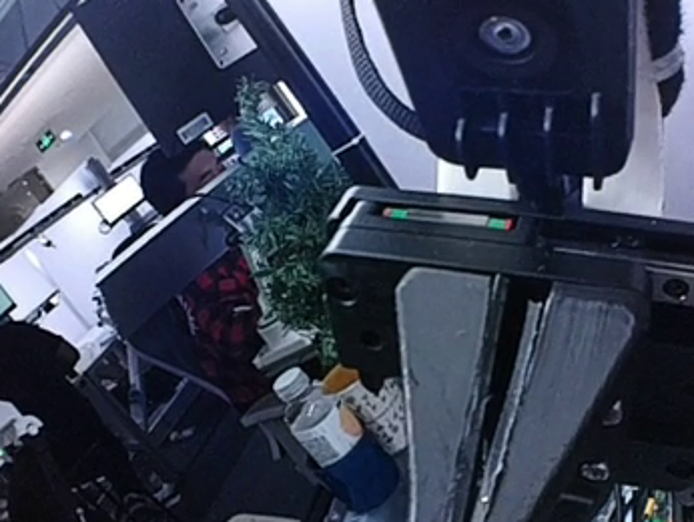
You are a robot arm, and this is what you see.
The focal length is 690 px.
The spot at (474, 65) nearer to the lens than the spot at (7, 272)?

yes

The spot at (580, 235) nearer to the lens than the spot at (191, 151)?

yes

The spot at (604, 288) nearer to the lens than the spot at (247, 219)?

yes

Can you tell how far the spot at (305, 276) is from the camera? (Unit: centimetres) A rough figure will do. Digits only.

76

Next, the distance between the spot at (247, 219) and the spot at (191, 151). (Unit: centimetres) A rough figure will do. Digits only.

12

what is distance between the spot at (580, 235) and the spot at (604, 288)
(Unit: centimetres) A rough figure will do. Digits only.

2

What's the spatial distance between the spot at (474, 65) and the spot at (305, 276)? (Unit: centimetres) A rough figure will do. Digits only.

67

